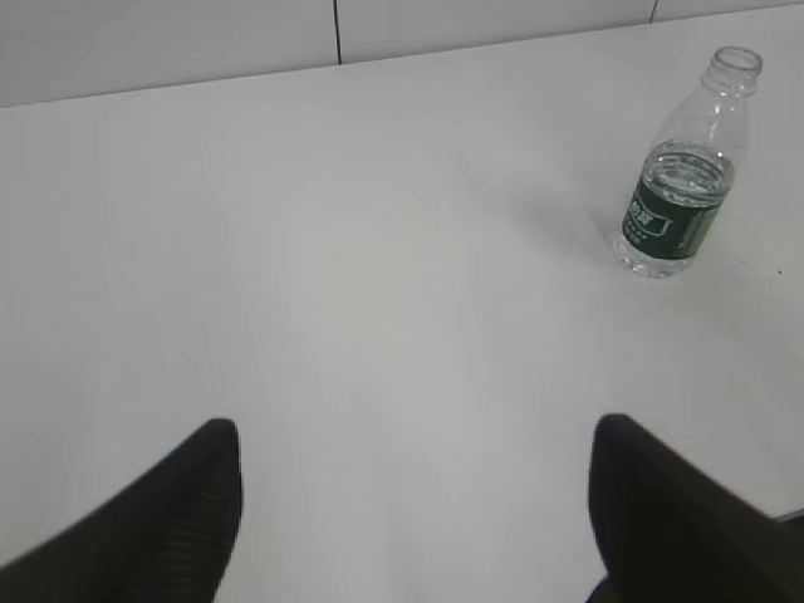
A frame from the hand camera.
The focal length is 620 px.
Input: Estimate the distance between the fingertips and the bottle at column 699, row 145. Measure in centimetres.
Output: Approximately 37.8 cm
